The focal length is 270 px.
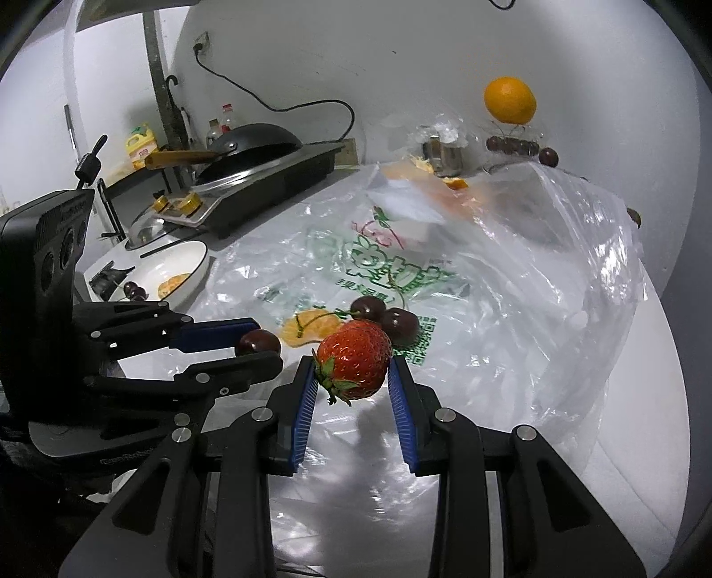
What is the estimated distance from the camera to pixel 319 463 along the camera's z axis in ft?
0.463

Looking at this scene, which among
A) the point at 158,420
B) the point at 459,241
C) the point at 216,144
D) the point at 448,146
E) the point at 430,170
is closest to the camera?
the point at 158,420

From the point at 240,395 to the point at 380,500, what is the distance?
0.126 meters

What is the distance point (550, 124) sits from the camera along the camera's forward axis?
0.382 m

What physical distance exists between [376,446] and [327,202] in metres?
0.424

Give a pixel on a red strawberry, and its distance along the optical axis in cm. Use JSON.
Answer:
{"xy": [354, 360], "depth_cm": 10.6}

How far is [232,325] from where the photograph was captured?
6.18 inches

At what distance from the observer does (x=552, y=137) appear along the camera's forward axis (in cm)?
39.7

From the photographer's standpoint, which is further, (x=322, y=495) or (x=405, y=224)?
(x=405, y=224)

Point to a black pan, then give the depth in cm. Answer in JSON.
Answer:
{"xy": [254, 147], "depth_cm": 53.2}

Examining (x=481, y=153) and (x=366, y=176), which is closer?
(x=481, y=153)

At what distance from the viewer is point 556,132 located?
385 mm

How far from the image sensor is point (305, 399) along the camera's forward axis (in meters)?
0.092

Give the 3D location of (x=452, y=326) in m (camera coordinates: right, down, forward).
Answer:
(0.080, 0.028, 0.208)

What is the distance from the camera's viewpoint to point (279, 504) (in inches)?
4.74

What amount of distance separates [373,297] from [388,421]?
0.101m

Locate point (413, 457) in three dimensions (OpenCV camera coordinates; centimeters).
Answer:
(1.7, 4.7, 6.5)

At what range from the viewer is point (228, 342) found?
15.6cm

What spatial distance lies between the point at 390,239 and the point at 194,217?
313 mm
